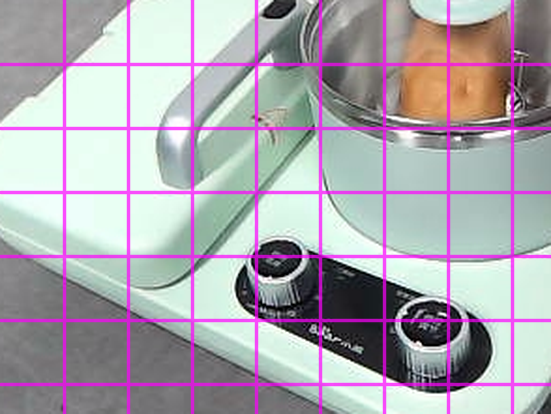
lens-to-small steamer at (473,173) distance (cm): 39.4
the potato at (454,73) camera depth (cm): 41.8
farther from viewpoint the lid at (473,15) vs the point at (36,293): point at (36,293)
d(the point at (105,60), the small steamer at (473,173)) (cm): 27.1
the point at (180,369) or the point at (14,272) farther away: point at (14,272)
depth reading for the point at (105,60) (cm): 55.8
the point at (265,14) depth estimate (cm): 49.1
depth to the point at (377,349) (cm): 40.8
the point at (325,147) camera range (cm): 44.6
